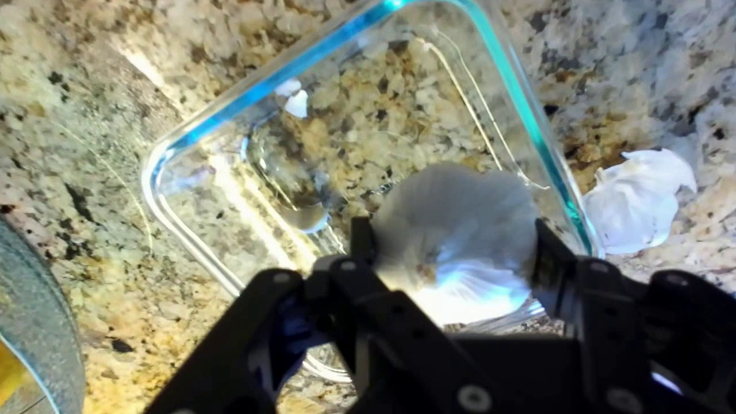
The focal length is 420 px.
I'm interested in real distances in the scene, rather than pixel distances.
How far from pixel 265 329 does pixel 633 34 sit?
0.212 m

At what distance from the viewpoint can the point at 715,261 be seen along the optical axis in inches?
10.27

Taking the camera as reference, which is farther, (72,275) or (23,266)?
(72,275)

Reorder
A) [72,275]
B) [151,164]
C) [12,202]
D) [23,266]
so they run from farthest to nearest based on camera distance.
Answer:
[72,275], [12,202], [23,266], [151,164]

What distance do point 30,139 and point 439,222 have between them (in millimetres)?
245

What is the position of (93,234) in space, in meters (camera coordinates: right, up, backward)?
(-0.179, -0.017, -0.273)

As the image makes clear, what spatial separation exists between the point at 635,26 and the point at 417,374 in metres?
0.204

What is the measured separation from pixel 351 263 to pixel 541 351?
0.056 m

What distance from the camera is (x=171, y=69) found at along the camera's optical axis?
0.218 meters

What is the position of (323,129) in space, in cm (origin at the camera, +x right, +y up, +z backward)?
(-2.6, 4.3, -22.9)

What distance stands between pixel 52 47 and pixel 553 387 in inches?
10.48

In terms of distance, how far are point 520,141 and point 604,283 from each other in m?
0.128

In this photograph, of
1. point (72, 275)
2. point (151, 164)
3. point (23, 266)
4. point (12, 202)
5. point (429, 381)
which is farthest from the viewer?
point (72, 275)

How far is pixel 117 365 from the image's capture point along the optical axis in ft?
1.106

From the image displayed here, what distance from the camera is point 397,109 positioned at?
0.728ft

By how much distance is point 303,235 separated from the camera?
26.3 cm

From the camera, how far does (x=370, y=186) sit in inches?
9.61

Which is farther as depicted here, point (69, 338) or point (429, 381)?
point (69, 338)

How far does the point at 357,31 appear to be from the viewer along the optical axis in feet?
0.484

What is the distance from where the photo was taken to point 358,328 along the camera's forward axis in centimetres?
10.2

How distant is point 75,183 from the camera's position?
0.254 metres

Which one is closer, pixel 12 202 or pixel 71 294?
pixel 12 202

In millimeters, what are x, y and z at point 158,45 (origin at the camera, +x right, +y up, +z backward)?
(-107, 82, -212)
